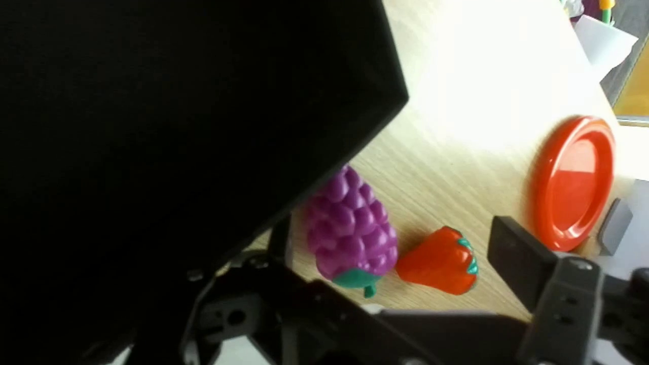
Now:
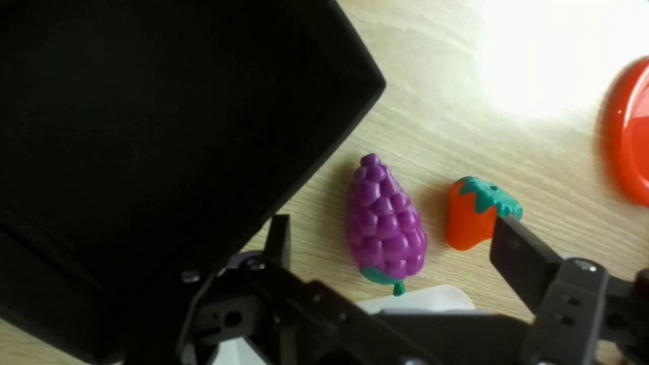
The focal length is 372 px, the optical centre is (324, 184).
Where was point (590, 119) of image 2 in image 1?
[527, 160]
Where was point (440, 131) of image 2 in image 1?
[404, 139]
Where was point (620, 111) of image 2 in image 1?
[551, 160]
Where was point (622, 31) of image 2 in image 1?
[567, 87]
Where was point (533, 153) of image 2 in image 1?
[477, 182]
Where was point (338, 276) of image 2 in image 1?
hidden
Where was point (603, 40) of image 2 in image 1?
[552, 90]
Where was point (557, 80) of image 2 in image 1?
[511, 117]
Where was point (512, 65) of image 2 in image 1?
[480, 91]
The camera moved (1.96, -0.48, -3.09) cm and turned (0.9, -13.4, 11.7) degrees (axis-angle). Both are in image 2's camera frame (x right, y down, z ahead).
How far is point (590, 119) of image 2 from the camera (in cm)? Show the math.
In image 1: (527, 160)
Lens distortion: small
Corrected for the turn = (527, 160) rotated by (-0.9, 13.4, -11.7) degrees = (647, 104)
Parallax in x = 647 - 590 = 57 px
Pixels from centre = 647 - 324 = 323 px
Depth = (focal length * move right - pixels from centre * move ahead) / parallax = (372 * 1.96 - 323 * (-3.09)) / 57 = (729.12 - (-998.07)) / 57 = 1727.19 / 57 = 30.3 cm
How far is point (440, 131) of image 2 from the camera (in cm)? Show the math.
In image 1: (404, 139)
Lens distortion: small
Corrected for the turn = (404, 139) rotated by (-0.9, 13.4, -11.7) degrees = (489, 116)
Parallax in x = 489 - 440 = 49 px
Pixels from centre = 489 - 324 = 165 px
Depth = (focal length * move right - pixels from centre * move ahead) / parallax = (372 * 1.96 - 165 * (-3.09)) / 49 = (729.12 - (-509.85)) / 49 = 1238.97 / 49 = 25.3 cm
